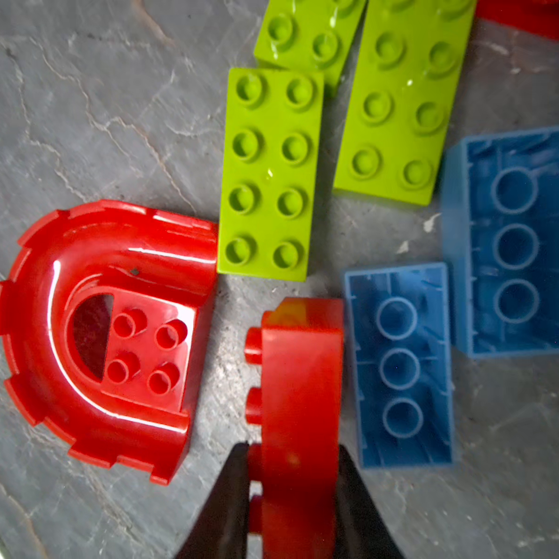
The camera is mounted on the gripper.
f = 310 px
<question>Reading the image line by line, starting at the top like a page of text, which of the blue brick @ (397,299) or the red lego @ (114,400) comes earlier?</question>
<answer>the blue brick</answer>
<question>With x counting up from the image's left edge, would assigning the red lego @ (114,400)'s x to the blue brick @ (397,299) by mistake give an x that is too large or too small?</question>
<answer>too small</answer>
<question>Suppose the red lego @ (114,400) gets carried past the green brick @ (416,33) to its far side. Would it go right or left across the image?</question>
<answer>right</answer>
